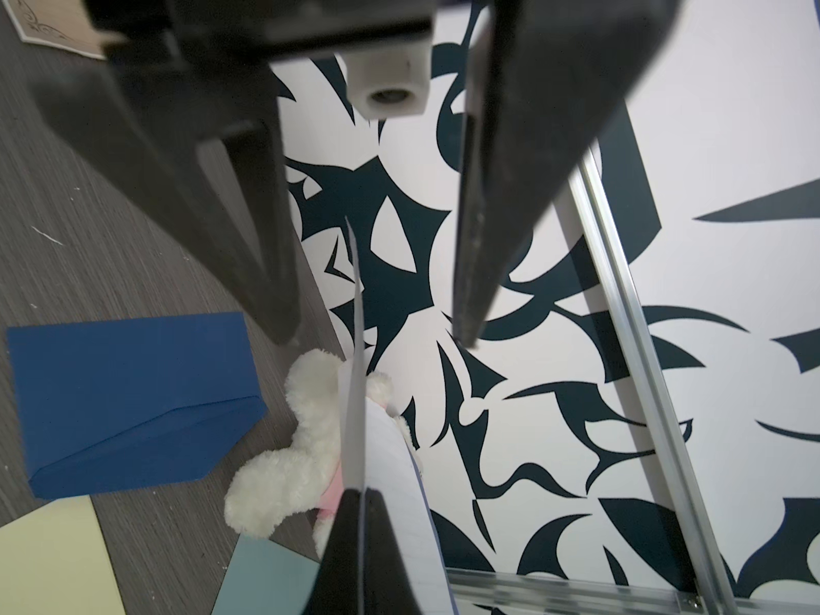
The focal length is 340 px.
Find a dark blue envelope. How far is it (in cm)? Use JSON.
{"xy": [139, 395], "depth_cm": 32.9}
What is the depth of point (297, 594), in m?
0.406
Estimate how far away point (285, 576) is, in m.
0.398
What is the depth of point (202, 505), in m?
0.350
